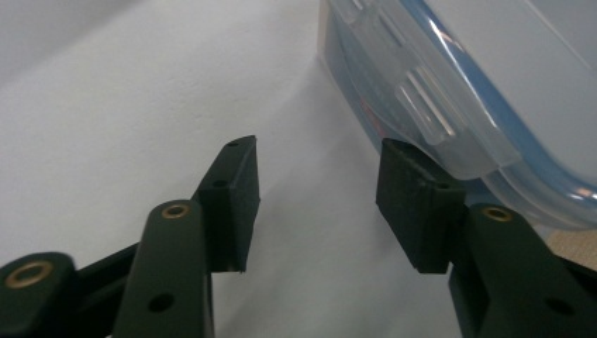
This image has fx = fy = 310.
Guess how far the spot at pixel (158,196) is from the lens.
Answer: 0.122 meters
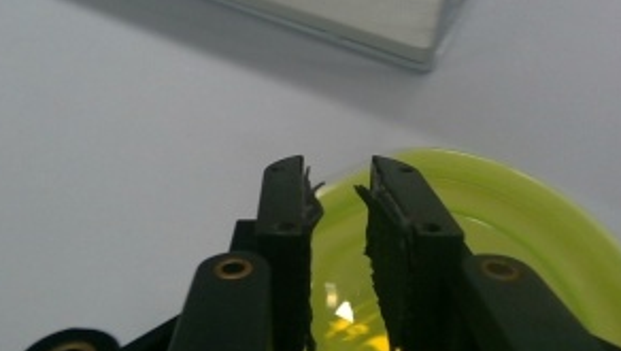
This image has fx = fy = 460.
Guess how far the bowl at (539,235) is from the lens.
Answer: 0.197 meters
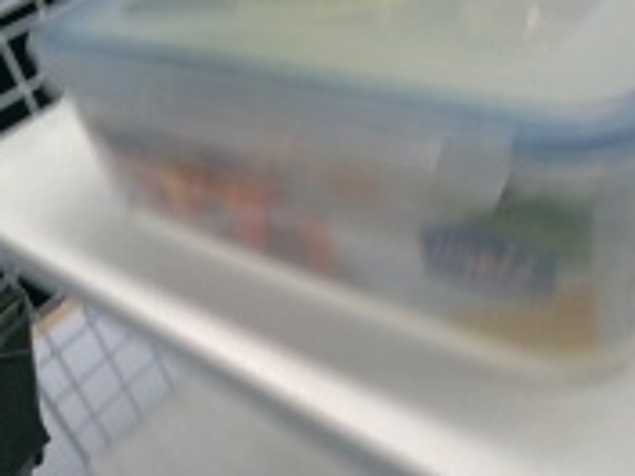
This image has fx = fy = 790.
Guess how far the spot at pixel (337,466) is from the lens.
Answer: 0.397 meters
